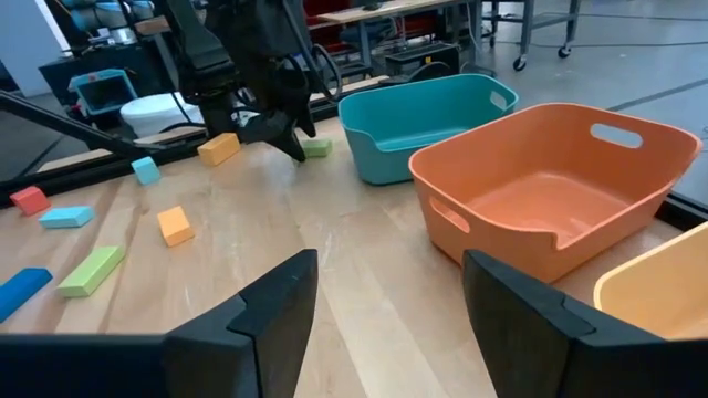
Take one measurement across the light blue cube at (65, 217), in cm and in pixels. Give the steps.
Actual size ≈ 6.9 cm
Edges: (40, 219), (94, 215)
Size in the image = √((94 − 40)² + (219 − 215)²) = 54 px
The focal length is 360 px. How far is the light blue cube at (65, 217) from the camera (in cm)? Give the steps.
Depth = focal length × actual size / size in the image = 360 × 6.9 / 54 = 46.0 cm
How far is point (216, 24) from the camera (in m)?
0.421
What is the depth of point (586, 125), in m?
0.354
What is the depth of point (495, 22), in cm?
394.6
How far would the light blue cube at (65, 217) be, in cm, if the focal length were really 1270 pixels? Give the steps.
Depth = focal length × actual size / size in the image = 1270 × 6.9 / 54 = 162.3 cm
